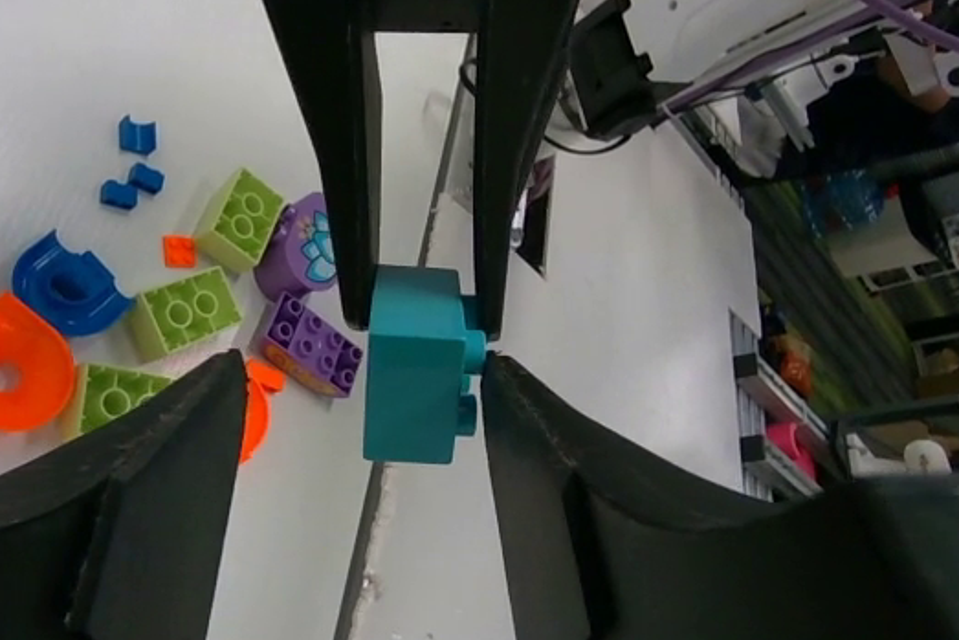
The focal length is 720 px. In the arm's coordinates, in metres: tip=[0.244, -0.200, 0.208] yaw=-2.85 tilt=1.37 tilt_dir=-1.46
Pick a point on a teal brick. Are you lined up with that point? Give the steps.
Teal brick: pixel (413, 365)
Where the gripper would land if lowered straight down: (359, 372)
Error right in the image ≈ 0.003 m
Error up in the image ≈ -0.002 m
Image right, in the arm's axes = (cos(yaw), sin(yaw)) = (cos(-2.85), sin(-2.85)) = (-0.958, -0.287)
Image up, in the arm's axes = (-sin(yaw), cos(yaw)) = (0.287, -0.958)
Move = error right × image right + error up × image up = 0.003 × (-0.958, -0.287) + (-0.002) × (0.287, -0.958) = (-0.003, 0.001) m
Target = tip + move = (0.244, -0.200) + (-0.003, 0.001) = (0.241, -0.199) m
Distance to move = √((-0.003)² + 0.001²) = 0.003 m
Lined up (within 0.02 m)? 0.003 < 0.02, so yes
